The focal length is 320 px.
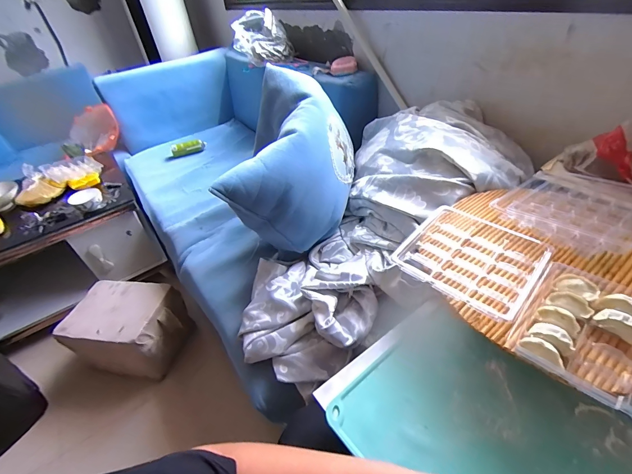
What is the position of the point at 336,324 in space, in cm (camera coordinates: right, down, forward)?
(4.7, 19.8, 72.6)

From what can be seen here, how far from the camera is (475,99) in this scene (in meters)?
1.025

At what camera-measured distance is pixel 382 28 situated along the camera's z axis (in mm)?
1198

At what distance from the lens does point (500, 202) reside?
0.659m

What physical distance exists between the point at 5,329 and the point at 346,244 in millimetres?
1534

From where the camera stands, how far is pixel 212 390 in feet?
4.174

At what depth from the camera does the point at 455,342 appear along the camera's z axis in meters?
0.591

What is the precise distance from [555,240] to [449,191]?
238mm

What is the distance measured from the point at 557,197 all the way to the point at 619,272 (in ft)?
0.636

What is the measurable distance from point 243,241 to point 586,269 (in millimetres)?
897

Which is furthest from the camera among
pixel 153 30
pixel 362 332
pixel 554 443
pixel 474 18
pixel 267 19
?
pixel 153 30

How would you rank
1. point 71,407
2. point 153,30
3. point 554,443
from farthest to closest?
point 153,30 → point 71,407 → point 554,443

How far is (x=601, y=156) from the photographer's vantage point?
702 millimetres

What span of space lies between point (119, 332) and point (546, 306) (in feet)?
3.986

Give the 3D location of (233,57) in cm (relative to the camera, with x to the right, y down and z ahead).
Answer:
(-49.7, -108.7, 195.6)

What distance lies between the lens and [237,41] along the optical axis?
155.1cm

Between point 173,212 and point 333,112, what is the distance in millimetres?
858

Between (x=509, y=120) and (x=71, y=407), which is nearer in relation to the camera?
(x=509, y=120)

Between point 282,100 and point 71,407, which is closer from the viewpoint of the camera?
point 282,100

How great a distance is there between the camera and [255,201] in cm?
76.2

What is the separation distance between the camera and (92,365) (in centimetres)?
118.6

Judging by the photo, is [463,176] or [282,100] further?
[282,100]

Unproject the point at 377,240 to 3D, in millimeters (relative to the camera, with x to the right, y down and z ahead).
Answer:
(161, 8, 847)
